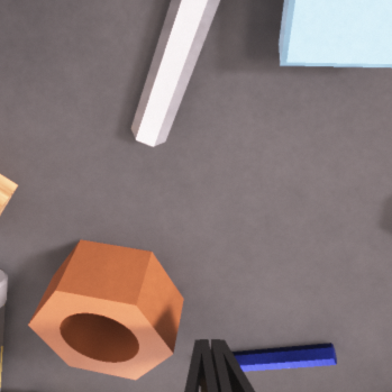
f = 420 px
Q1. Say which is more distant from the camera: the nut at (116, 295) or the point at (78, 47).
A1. The more distant is the nut at (116, 295).

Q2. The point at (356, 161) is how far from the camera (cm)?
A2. Somewhere near 9.9 centimetres.

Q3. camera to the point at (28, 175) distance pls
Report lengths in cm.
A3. 11.3 centimetres.

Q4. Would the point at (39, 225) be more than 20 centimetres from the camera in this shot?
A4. no

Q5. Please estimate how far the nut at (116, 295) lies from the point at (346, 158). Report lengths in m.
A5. I'd say 0.066 metres.

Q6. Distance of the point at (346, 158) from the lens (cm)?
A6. Roughly 9.9 centimetres.

